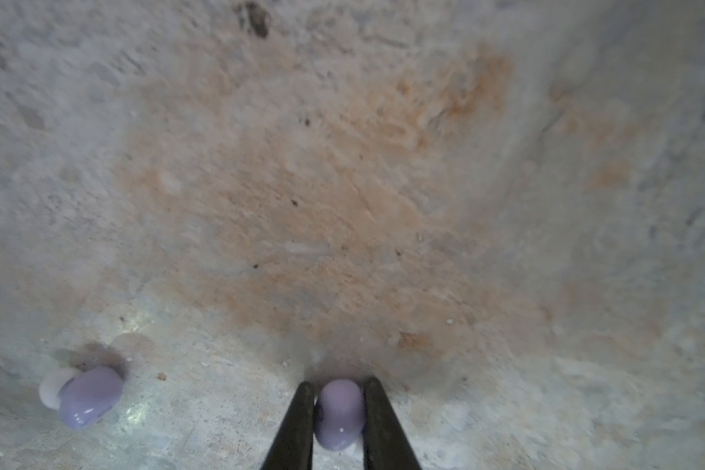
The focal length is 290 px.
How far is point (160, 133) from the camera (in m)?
0.068
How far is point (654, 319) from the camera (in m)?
0.074
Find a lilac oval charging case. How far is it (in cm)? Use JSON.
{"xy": [91, 393], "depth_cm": 9.4}
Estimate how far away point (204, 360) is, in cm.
9.8
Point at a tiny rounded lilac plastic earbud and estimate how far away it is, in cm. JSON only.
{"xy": [341, 406], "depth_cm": 8.6}
